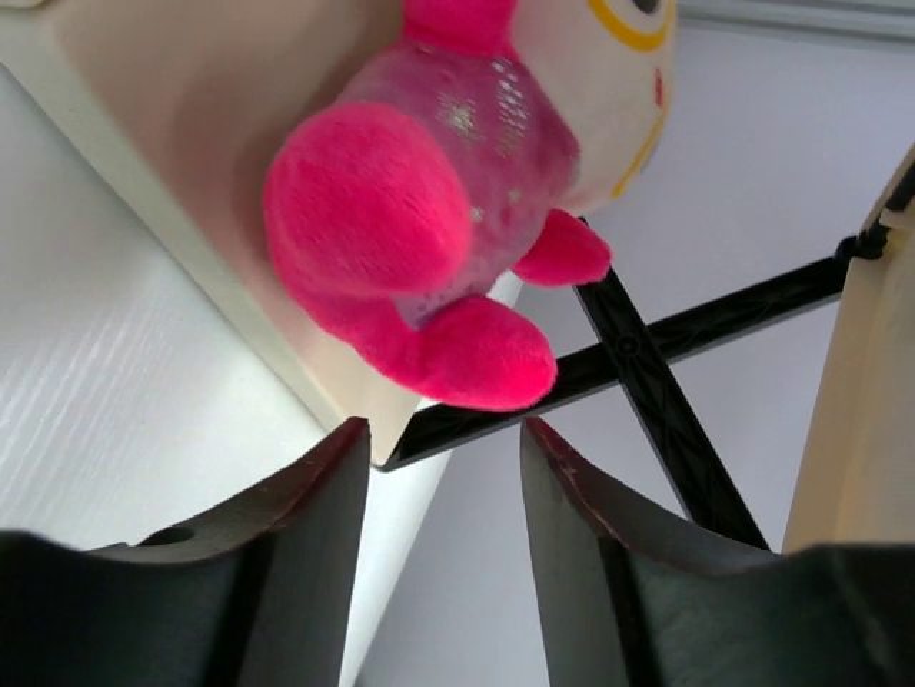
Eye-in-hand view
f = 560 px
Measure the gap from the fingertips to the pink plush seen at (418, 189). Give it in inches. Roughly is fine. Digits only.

3

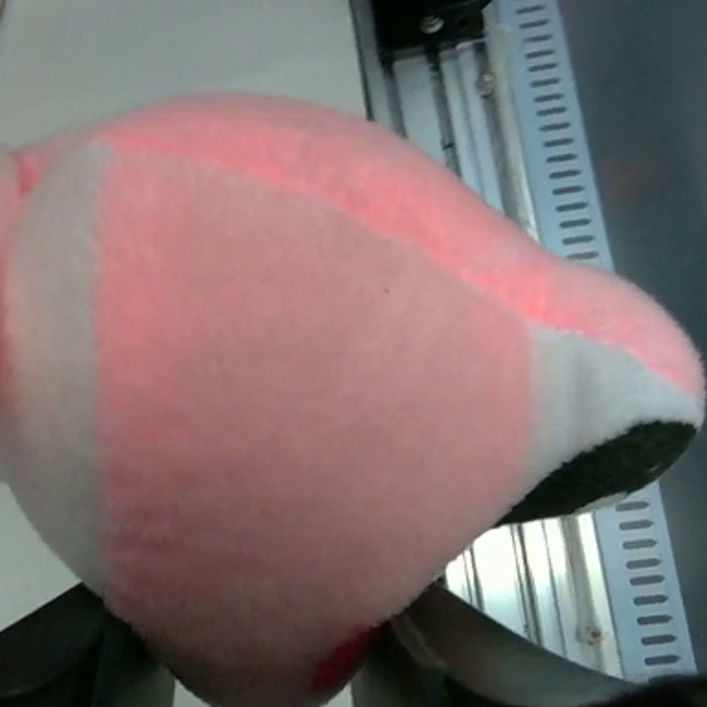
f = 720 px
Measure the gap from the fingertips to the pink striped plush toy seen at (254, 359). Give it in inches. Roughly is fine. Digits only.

3

